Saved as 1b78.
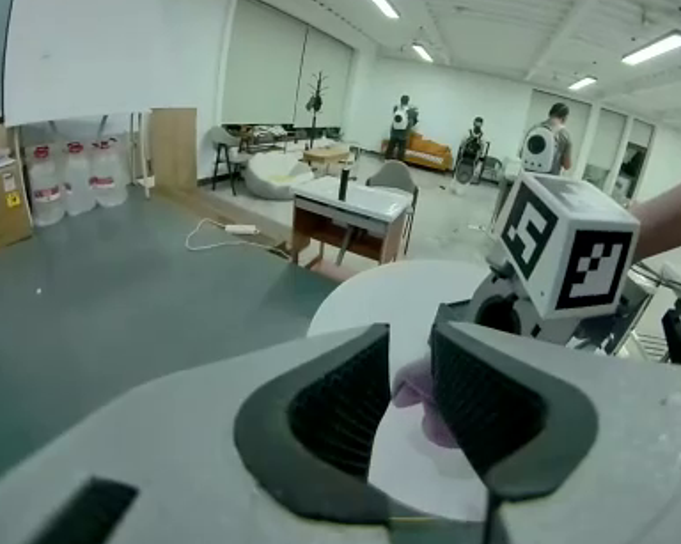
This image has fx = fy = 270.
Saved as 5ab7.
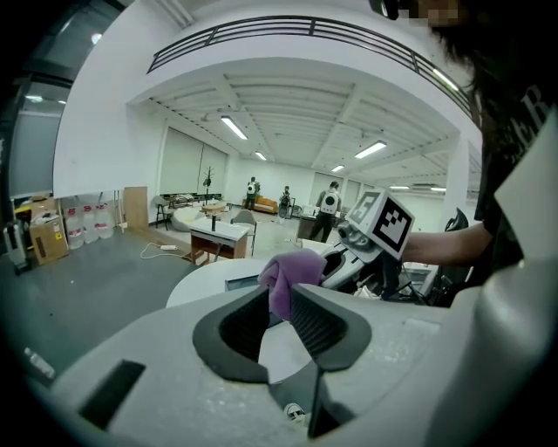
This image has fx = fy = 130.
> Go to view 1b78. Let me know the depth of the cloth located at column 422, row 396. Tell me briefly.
0.2 meters from the camera.
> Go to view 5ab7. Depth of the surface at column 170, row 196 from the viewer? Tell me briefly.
Around 3.1 meters.
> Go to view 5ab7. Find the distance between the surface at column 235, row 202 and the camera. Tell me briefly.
Estimated at 5.6 meters.
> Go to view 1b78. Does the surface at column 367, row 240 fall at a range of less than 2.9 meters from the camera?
yes
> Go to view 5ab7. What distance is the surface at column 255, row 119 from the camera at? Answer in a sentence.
I'd estimate 2.7 meters.
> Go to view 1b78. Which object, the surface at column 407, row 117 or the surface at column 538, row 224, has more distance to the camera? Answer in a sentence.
The surface at column 407, row 117 is the more distant one.
